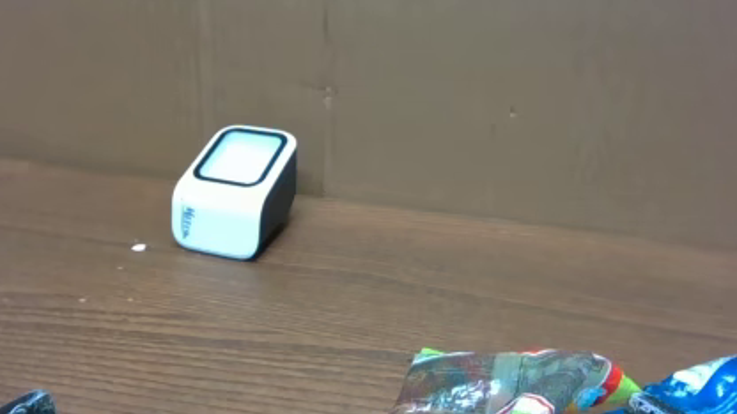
Prompt: How much distance separates the camera from the spot at column 705, row 59? I need it in m. Return JSON.
Response: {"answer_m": 0.520}

Prompt: How far from the spot at column 454, row 227 is the spot at column 89, row 303? I need it in m. Return JSON.
Response: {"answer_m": 0.350}

Prompt: Estimate depth: the spot at column 454, row 227. I need it in m. Return JSON.
Response: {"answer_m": 0.597}

